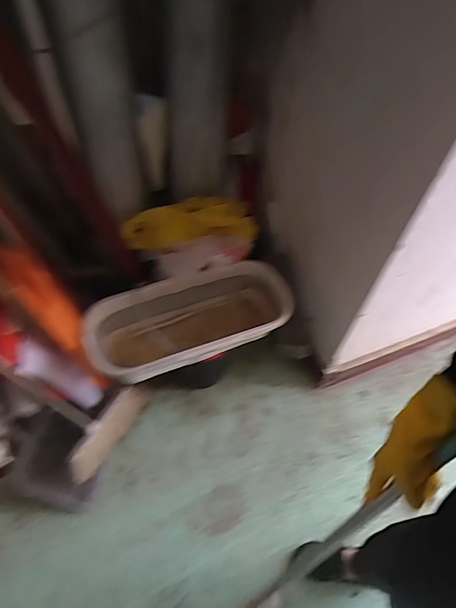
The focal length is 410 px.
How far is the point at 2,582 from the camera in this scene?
970mm

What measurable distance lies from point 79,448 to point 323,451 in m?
0.72

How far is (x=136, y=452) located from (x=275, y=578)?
500 mm

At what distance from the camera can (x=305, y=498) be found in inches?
45.77

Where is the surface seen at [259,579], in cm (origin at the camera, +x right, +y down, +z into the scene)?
(8.1, 70.6, 104.6)

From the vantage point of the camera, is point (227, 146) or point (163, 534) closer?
point (163, 534)

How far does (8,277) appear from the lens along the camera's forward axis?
91.6cm

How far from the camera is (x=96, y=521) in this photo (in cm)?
107.9

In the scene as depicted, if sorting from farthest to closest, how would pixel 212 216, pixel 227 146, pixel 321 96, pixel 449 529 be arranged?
1. pixel 227 146
2. pixel 212 216
3. pixel 321 96
4. pixel 449 529

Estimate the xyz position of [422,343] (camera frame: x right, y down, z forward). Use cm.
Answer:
(69.5, 14.1, 146.2)

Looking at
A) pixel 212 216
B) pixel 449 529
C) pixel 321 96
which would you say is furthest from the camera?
pixel 212 216

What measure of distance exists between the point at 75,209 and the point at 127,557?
0.91 m

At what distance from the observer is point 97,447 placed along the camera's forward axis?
1.16m

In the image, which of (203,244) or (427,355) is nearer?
(203,244)

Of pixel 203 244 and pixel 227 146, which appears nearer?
pixel 203 244

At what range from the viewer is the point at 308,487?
1.18 metres

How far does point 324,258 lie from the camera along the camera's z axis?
1.46 meters

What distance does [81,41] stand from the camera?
0.83 m

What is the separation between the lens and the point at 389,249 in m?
1.46

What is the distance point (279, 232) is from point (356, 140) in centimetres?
37.1

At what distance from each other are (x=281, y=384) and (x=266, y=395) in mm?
68

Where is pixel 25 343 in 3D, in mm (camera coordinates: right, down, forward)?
(-497, 98, 1002)

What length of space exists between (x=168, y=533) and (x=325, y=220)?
108.8 centimetres
